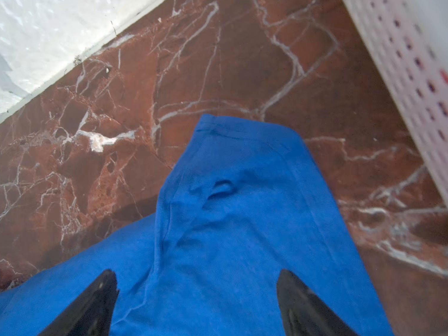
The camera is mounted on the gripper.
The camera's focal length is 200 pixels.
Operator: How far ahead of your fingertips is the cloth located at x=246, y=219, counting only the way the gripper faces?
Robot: Approx. 0.068m
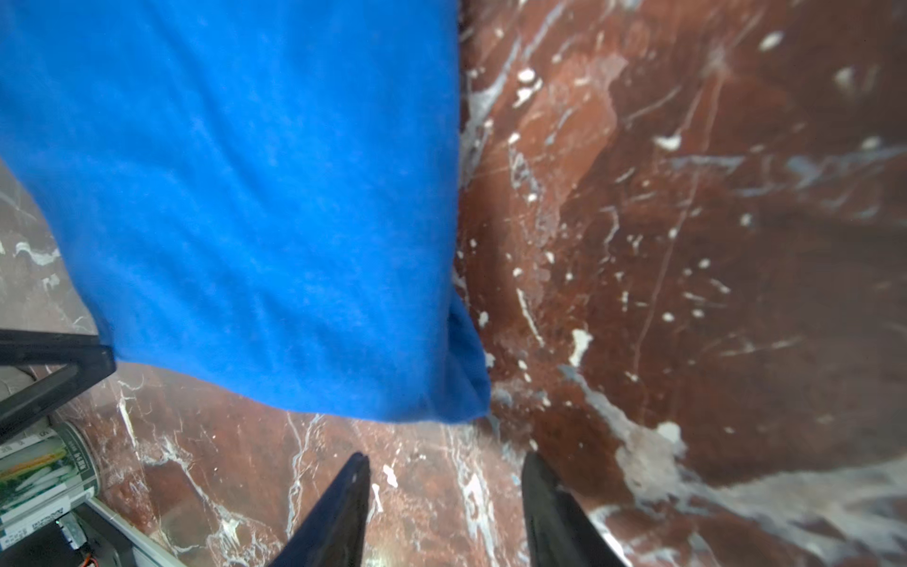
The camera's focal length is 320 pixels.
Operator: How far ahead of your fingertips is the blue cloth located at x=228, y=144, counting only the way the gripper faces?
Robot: Approx. 0.049m
